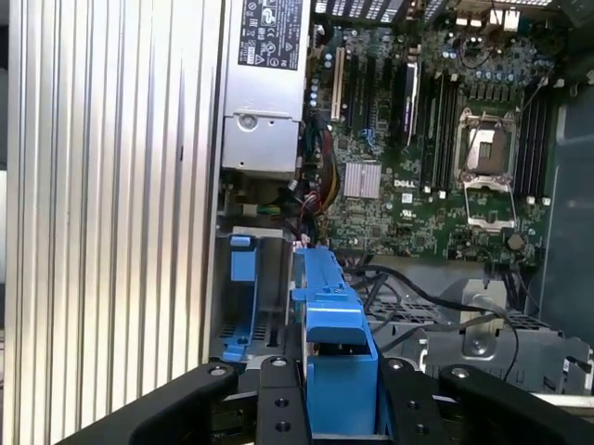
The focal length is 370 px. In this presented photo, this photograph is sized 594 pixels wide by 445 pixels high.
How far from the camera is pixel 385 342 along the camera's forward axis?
1.299ft

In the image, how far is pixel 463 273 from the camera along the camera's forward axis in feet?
1.630

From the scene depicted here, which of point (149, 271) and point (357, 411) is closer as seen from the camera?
point (357, 411)

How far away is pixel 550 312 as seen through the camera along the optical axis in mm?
465

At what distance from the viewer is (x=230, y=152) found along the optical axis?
12.45 inches

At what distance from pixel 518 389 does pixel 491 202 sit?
0.433 metres

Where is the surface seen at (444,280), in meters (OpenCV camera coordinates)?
(0.199, 0.071, 0.495)

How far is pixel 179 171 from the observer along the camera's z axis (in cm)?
49.1

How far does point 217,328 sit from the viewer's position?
355 mm

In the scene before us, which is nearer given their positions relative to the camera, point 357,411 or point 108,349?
point 357,411

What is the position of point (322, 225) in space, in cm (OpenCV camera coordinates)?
(3.3, -0.3, 47.4)

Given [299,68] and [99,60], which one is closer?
[299,68]

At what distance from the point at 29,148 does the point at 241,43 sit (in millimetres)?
372

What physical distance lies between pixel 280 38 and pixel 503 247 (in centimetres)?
38.5

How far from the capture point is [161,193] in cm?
48.9

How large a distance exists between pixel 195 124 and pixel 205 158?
0.047 metres

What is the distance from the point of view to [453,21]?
45.4 centimetres

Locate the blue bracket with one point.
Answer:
(329, 325)
